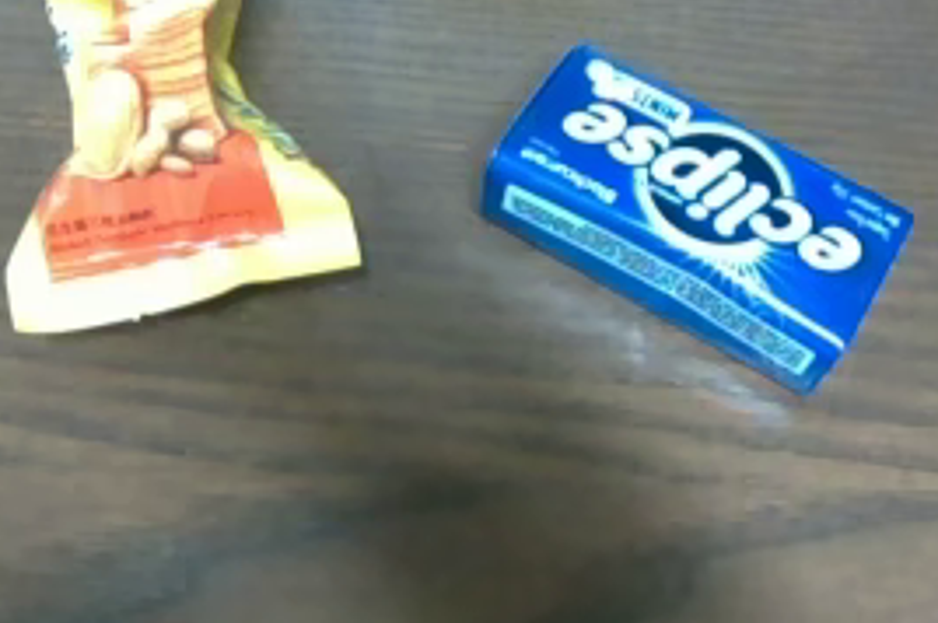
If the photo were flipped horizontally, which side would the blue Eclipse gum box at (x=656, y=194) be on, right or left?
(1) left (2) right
1
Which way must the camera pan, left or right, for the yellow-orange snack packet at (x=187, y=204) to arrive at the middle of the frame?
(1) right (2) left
2
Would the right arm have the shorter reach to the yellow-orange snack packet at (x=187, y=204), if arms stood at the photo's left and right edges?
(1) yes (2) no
2
